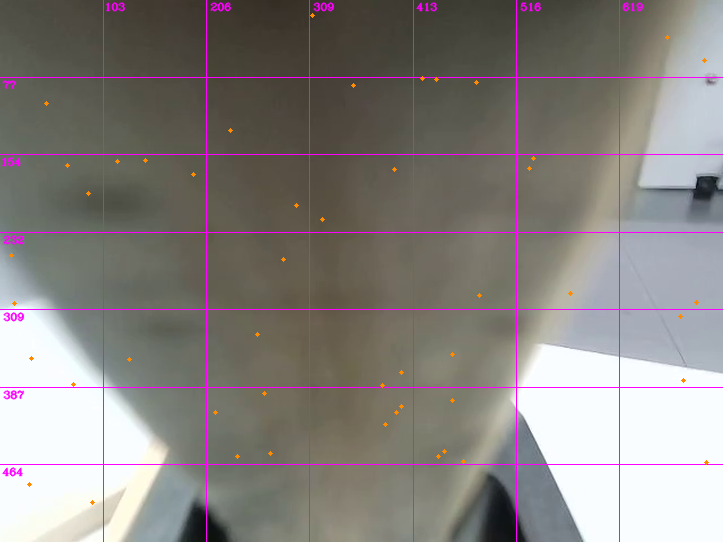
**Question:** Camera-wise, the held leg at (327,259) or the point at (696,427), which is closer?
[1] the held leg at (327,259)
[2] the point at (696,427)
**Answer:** [1] the held leg at (327,259)

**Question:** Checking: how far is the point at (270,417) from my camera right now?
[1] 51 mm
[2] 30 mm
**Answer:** [1] 51 mm

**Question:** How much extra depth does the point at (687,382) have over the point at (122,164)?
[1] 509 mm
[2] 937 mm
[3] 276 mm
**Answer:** [3] 276 mm

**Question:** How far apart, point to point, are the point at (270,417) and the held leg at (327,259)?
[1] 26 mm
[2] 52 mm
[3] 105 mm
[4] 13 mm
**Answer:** [1] 26 mm

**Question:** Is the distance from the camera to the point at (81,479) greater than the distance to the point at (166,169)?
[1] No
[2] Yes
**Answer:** [2] Yes

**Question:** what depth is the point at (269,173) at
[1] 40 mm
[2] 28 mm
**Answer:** [1] 40 mm

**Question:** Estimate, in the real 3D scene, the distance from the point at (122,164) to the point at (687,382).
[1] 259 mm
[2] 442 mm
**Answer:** [2] 442 mm

